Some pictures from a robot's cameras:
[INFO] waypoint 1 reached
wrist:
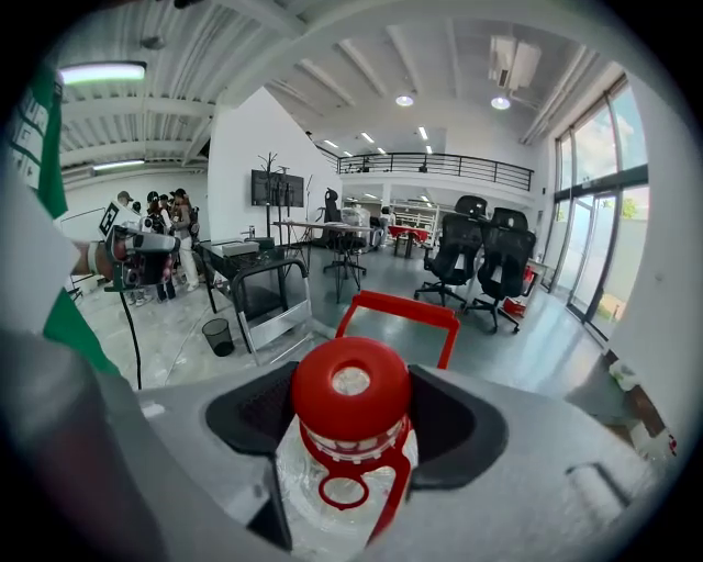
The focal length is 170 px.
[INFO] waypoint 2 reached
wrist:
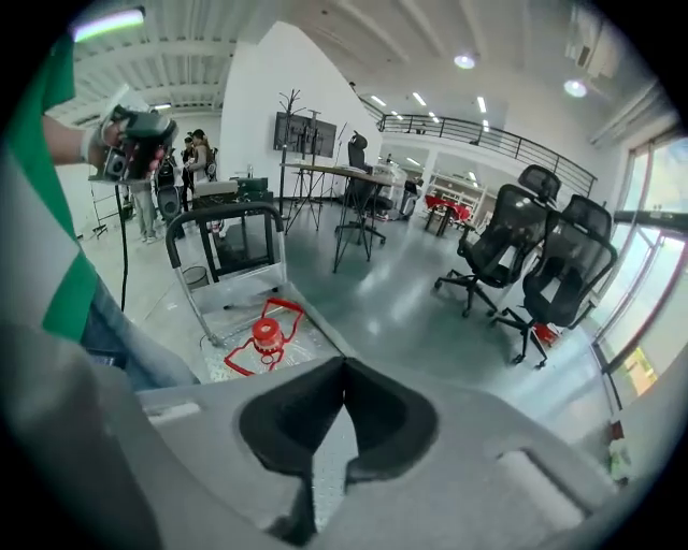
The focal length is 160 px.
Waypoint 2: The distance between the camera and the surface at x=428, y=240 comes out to 266 centimetres.
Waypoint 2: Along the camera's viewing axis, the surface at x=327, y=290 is 111 centimetres out.
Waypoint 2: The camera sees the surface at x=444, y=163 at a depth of 464 centimetres.
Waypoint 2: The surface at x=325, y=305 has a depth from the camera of 99 centimetres.
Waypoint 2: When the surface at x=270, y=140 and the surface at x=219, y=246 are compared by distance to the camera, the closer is the surface at x=219, y=246.
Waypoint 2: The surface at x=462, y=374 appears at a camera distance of 72 centimetres.
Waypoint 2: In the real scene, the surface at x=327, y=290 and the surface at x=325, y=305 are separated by 15 centimetres, point to point.
